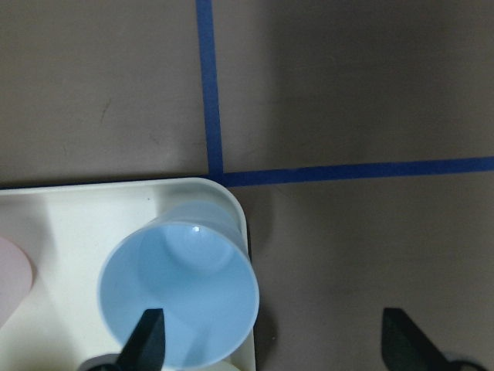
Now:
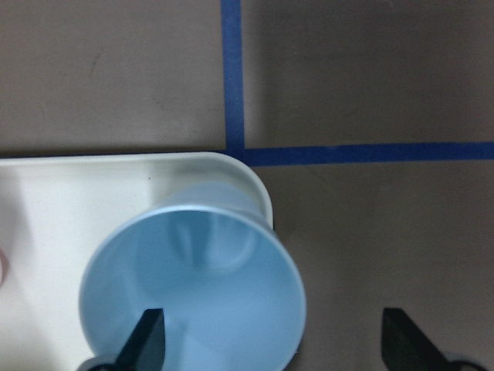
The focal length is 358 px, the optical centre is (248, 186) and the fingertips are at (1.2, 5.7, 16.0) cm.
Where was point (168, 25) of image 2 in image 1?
[160, 81]
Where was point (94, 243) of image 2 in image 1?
[106, 252]
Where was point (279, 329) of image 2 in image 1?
[245, 312]
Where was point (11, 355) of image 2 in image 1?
[39, 346]
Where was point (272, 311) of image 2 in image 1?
[242, 300]
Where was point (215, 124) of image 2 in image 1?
[199, 154]
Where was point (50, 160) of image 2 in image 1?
[70, 187]
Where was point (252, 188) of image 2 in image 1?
[230, 205]
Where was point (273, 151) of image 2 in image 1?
[246, 174]
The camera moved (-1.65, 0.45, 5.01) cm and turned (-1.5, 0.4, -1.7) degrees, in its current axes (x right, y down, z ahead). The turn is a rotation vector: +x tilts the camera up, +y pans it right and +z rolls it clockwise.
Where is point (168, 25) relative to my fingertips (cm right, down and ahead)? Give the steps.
In image 1: (160, 81)
Lens distortion: small
Without the rotation = (160, 81) rotated by (1.5, -0.4, 1.7) degrees = (160, 68)
Shift in y = 68 - 25 = 43 px
Pixels from centre = 68 - 186 = -118 px
Depth = (focal length * move down - pixels from centre * move ahead) / shift = (358 * 0.45 - (-118) * 5.01) / 43 = (161.1 - (-591.18)) / 43 = 752.28 / 43 = 17.5 cm
Right of the camera = (x - centre x) * depth / focal length = (168 - 248) * 17.5 / 358 = -3.9 cm
Down from the camera = (y - centre y) * depth / focal length = (25 - 186) * 17.5 / 358 = -7.9 cm
Offset = (right, down, depth) - fingertips = (-3.9, -7.9, 17.5) - (1.2, 5.7, 16.0) = (-5.1, -13.6, 1.5) cm
Would the fingertips close on that exact spot? no
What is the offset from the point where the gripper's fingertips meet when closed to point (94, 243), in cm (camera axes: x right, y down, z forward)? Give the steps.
In image 1: (106, 252)
Lens distortion: small
Without the rotation = (106, 252) rotated by (1.5, -0.4, 1.7) degrees = (102, 238)
Shift in x = 102 - 94 = 8 px, too small to triangulate
Depth ≈ 20.3 cm
Right of the camera = (x - centre x) * depth / focal length = (94 - 248) * 20.3 / 358 = -8.7 cm
Down from the camera = (y - centre y) * depth / focal length = (243 - 186) * 20.3 / 358 = 3.2 cm
Offset = (right, down, depth) - fingertips = (-8.7, 3.2, 20.3) - (1.2, 5.7, 16.0) = (-9.9, -2.5, 4.3) cm
Would the fingertips close on that exact spot? no
